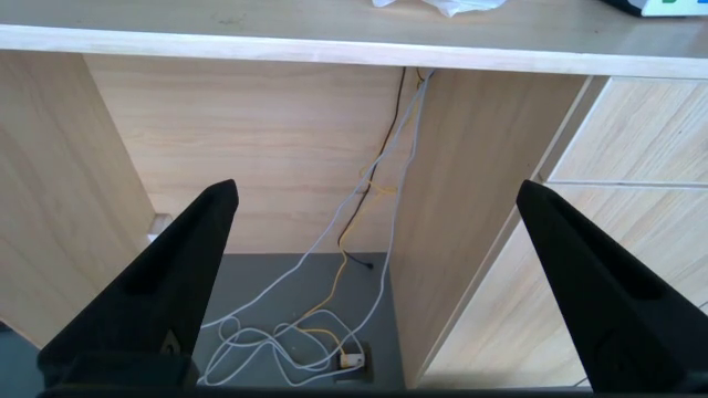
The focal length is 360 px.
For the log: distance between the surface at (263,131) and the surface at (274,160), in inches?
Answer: 3.7
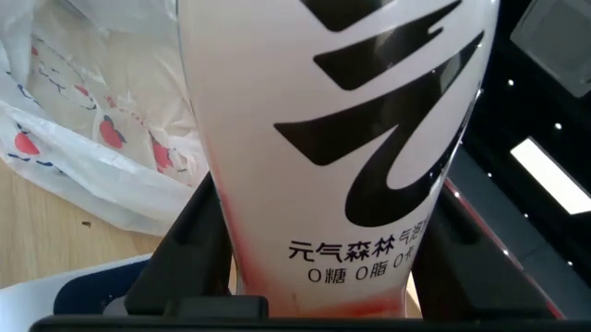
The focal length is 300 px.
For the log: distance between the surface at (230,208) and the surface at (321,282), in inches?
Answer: 1.1
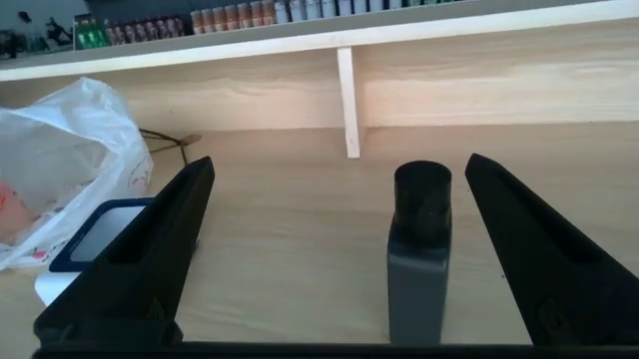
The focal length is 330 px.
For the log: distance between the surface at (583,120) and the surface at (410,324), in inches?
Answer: 16.4
